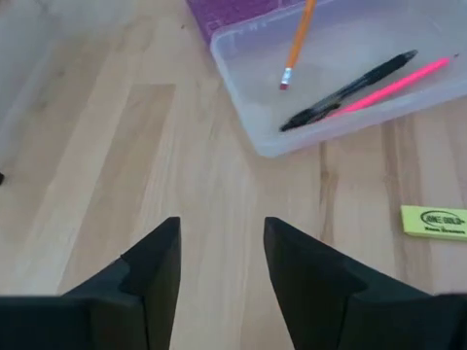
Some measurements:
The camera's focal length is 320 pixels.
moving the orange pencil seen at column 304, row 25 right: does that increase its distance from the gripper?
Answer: Yes.
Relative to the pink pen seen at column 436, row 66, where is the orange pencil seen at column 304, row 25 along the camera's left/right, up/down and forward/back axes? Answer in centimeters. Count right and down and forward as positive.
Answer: -10.0, -5.3, +3.8
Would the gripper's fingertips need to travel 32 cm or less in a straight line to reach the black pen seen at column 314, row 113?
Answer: Yes.
